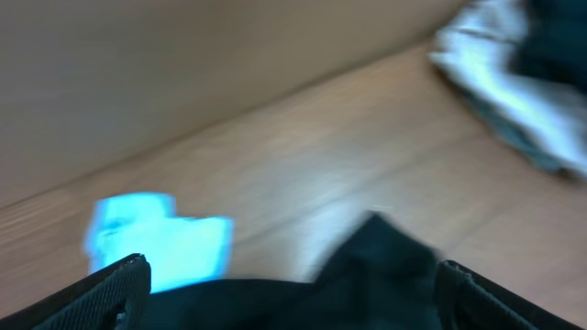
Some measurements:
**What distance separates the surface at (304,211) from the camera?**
37.8 cm

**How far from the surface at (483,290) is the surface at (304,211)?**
30.8 cm

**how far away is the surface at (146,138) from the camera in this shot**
37.6 cm

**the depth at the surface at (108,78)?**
25.8 cm

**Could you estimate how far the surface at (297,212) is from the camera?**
37.7 cm

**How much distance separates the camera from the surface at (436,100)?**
42.9 cm

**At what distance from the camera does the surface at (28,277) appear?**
35.4 cm

